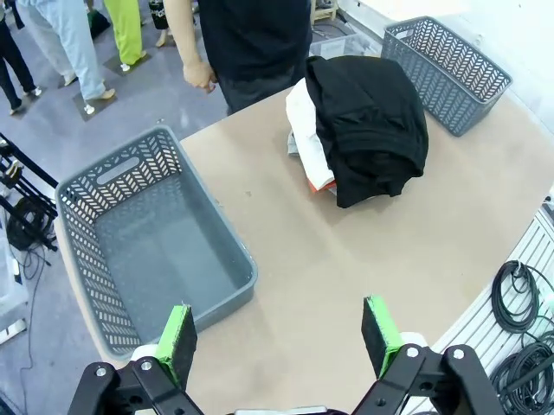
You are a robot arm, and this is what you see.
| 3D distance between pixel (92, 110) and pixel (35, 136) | 0.53 m. |
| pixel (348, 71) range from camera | 0.44 m. |
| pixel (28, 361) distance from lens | 1.13 m. |
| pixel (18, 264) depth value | 1.29 m. |
